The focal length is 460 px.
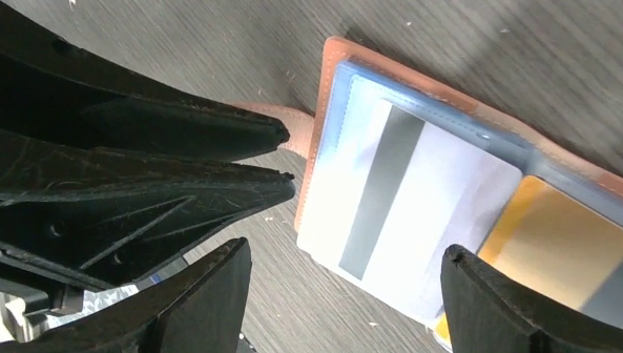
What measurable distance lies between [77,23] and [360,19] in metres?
0.223

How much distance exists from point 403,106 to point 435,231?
0.049 meters

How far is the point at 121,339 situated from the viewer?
73mm

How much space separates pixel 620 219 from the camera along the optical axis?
11.9 cm

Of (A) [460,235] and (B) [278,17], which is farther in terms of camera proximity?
(B) [278,17]

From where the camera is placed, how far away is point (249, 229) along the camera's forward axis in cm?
26.7

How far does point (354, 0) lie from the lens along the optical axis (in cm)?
16.3

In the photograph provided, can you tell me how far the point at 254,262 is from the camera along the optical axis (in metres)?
0.278

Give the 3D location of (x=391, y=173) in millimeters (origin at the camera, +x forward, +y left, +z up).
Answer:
(167, -30, 1)

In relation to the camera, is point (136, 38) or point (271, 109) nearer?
point (271, 109)

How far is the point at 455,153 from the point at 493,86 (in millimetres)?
24

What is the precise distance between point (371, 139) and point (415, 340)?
0.345ft

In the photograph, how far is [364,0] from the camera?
0.161 metres

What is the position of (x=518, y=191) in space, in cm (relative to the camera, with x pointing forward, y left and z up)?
(14.0, -6.6, -0.5)

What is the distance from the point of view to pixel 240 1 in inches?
7.94

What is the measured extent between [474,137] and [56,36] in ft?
0.453

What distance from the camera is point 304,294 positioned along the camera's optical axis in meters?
0.256

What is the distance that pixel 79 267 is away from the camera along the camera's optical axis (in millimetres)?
160

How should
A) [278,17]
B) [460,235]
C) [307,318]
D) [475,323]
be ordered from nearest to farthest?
1. [475,323]
2. [460,235]
3. [278,17]
4. [307,318]

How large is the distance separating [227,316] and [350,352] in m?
0.144

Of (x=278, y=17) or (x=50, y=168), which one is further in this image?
(x=278, y=17)

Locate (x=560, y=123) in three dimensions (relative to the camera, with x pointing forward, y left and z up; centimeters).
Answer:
(13.1, -7.5, 1.6)

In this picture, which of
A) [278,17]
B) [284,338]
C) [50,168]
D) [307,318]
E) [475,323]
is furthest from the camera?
[284,338]
